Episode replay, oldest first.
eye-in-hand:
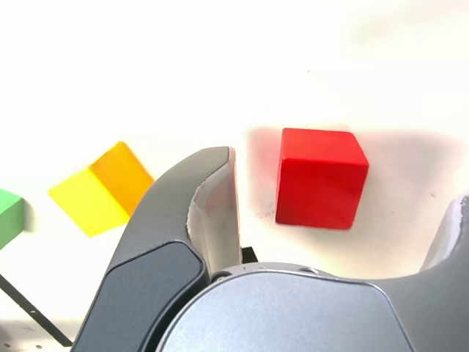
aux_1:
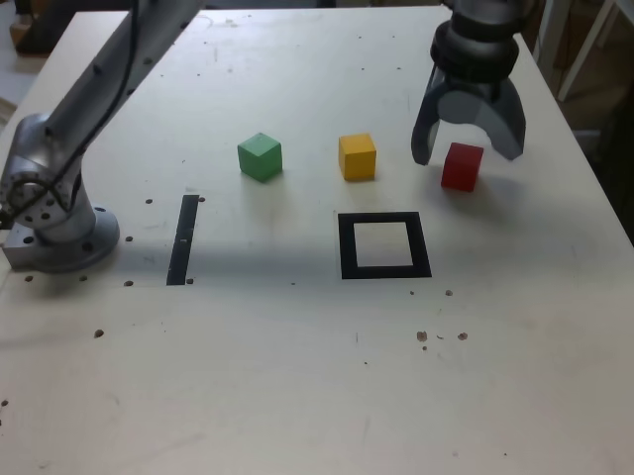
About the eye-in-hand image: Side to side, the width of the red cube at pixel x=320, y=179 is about 4.1 centimetres.
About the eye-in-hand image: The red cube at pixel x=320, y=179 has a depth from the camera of 13.8 centimetres.
